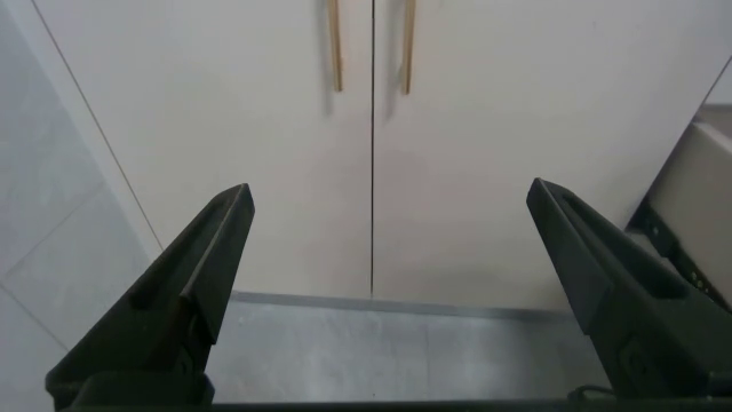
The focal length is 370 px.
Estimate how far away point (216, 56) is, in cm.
46.7
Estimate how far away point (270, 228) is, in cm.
67.1
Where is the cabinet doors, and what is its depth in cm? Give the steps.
Pixel: (516, 149)
Edges: (374, 155), (668, 155)
Span in the image = 668 - 374 = 294 px
True span ≈ 41.2 cm
Depth = focal length * true span / span in the image = 370 * 41.2 / 294 = 51.9 cm
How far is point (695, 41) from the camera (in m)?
0.42
